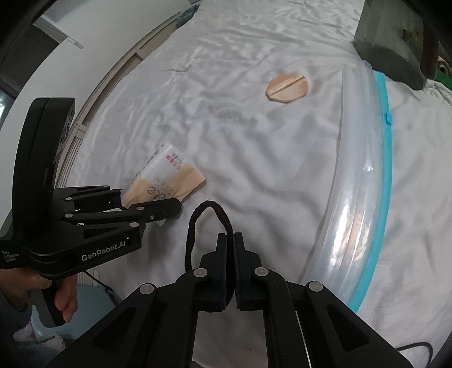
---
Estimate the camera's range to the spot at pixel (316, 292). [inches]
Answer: 2.3 inches or so.
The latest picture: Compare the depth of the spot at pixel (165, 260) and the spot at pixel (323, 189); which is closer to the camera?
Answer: The spot at pixel (323, 189), I think.
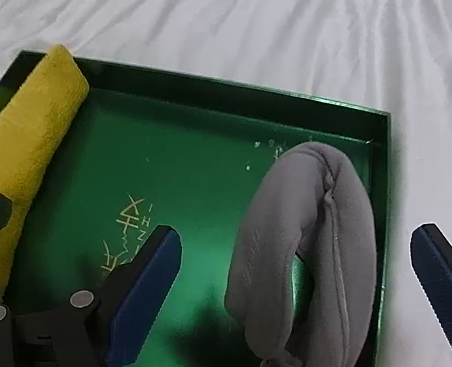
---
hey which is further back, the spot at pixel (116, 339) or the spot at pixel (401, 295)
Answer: The spot at pixel (401, 295) sits farther back.
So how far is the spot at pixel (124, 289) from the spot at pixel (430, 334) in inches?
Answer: Roughly 5.8 inches in a straight line.
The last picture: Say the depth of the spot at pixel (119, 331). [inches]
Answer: Maybe 2.9 inches.
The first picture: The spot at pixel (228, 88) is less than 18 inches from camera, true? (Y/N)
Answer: Y
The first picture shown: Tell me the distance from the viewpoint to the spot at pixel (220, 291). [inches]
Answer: Maybe 2.7 inches.
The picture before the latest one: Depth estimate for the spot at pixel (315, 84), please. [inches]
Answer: It's roughly 6.4 inches from the lens.
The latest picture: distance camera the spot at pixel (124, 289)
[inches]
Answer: Roughly 3.3 inches.
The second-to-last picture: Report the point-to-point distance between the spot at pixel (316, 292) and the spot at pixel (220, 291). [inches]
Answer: Around 1.6 inches.
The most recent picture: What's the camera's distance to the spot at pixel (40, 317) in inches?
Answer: It's about 2.9 inches away.
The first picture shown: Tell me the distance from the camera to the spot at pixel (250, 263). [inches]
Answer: The spot at pixel (250, 263) sits about 3.5 inches away.
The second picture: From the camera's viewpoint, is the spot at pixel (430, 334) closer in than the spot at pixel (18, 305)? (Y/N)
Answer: Y
